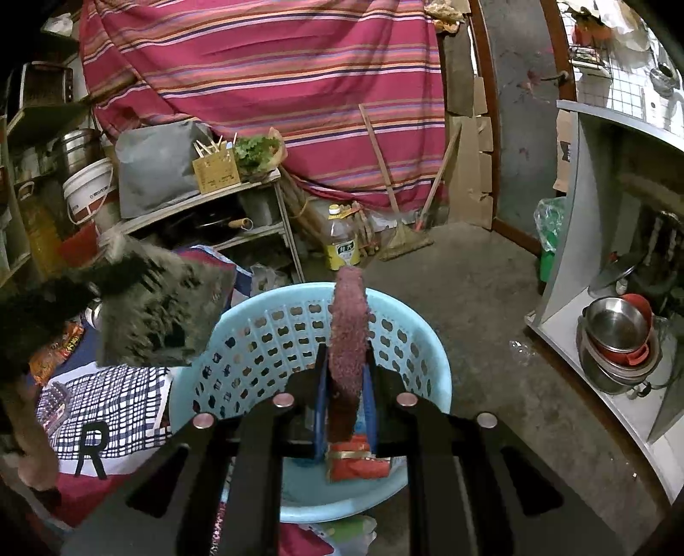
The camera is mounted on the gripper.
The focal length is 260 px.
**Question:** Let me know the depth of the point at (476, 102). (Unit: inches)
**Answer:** 43.1

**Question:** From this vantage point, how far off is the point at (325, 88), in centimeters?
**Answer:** 100.4

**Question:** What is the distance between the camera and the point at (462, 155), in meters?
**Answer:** 1.333

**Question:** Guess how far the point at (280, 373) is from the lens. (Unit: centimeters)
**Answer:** 33.6

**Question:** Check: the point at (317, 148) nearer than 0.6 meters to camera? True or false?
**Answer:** False

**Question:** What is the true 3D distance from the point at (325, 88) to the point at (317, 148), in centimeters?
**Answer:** 31.6

